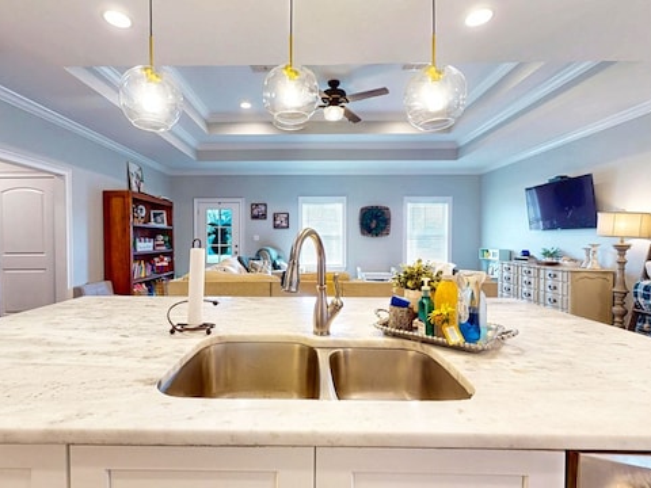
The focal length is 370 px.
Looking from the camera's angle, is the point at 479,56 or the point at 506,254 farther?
the point at 506,254

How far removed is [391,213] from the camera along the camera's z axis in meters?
7.22

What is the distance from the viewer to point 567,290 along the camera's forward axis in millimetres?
4183

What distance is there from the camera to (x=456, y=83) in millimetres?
1875

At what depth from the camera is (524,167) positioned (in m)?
5.89

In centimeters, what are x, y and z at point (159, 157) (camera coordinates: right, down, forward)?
(-269, -139, 574)

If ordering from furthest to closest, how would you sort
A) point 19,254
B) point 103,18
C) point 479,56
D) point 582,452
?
point 19,254, point 479,56, point 103,18, point 582,452

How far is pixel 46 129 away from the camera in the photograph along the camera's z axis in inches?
137

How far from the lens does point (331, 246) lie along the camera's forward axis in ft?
23.6

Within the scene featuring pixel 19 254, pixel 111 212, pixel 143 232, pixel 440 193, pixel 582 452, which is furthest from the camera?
pixel 440 193

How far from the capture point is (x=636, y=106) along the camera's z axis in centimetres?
382

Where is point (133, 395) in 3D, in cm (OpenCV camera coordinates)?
(-42, 33, 77)

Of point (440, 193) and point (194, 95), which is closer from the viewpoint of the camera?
point (194, 95)

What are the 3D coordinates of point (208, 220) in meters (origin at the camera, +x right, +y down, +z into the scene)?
(-2.32, -0.47, 7.06)

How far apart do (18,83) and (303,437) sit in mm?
3650

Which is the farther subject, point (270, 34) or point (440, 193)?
point (440, 193)

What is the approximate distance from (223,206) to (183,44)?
4.88m

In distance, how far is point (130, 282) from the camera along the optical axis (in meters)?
4.50

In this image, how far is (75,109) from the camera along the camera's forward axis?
134 inches

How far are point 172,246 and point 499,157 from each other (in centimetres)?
580

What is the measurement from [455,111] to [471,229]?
228 inches

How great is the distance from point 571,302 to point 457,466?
4.21m

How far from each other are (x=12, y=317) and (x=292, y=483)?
1.45 m
